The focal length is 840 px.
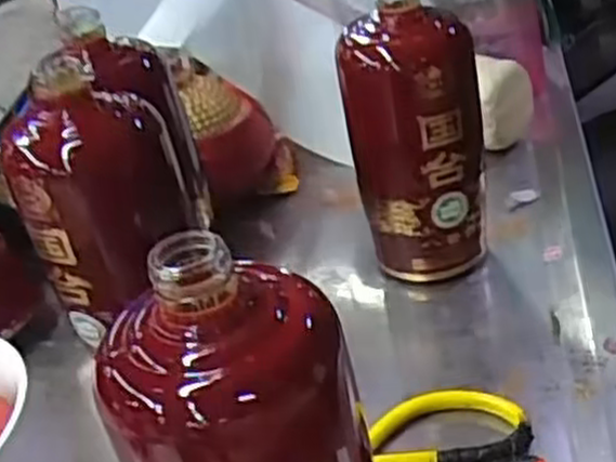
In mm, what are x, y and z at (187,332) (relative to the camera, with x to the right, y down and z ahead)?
(-36, 32, 269)

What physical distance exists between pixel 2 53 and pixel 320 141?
15.73 inches

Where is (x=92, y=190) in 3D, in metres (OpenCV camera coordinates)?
(-0.107, -0.020, 0.448)

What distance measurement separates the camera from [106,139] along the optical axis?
45.4 centimetres

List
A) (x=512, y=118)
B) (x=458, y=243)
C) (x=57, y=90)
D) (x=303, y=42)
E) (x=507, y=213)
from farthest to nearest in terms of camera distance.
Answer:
(x=303, y=42) → (x=512, y=118) → (x=507, y=213) → (x=458, y=243) → (x=57, y=90)

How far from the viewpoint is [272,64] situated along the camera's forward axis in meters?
0.783

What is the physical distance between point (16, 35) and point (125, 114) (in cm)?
65.3

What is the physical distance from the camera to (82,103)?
44.5 cm

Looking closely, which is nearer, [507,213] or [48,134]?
[48,134]

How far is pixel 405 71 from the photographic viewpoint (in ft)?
1.551

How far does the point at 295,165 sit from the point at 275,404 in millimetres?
448

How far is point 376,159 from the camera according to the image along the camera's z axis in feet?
1.865

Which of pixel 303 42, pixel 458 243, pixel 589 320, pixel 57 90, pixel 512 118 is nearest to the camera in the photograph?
pixel 57 90

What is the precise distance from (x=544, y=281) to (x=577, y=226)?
0.063 metres

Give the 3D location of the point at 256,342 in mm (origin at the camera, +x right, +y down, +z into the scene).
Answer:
(-16, 36, 276)

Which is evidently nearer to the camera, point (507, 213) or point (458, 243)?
point (458, 243)

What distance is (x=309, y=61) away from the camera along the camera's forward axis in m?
0.769

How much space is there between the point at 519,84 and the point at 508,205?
11.5cm

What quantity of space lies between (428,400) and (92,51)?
28.0cm

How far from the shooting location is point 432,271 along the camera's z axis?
1.784 feet

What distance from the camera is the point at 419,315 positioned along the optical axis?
21.94 inches

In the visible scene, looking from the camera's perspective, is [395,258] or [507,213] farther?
[507,213]

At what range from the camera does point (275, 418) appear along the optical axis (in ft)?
0.895
